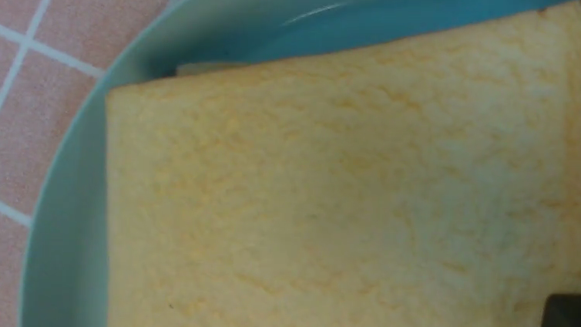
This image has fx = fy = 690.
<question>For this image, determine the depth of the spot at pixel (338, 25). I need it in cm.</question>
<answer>20.3 cm from the camera.</answer>
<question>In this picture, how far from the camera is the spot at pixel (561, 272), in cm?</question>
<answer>Close to 12.3 cm.</answer>
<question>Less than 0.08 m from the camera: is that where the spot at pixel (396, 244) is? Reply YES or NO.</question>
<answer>NO</answer>
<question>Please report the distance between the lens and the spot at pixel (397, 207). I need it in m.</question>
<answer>About 0.140 m.</answer>
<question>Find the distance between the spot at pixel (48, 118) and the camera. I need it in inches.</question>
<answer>9.3 in, roughly.</answer>
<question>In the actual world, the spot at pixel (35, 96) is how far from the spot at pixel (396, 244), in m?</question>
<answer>It comes to 0.153 m.</answer>
